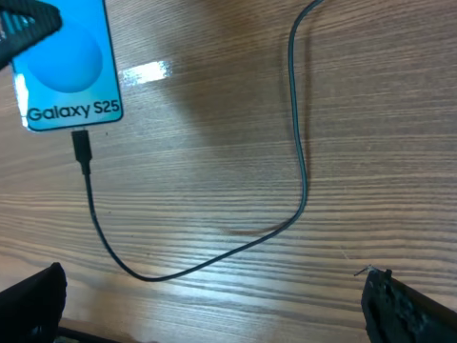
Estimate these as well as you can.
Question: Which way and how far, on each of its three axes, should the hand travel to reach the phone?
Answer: 10.7 centimetres to the left, 4.5 centimetres up and 15.4 centimetres forward in the hand's frame.

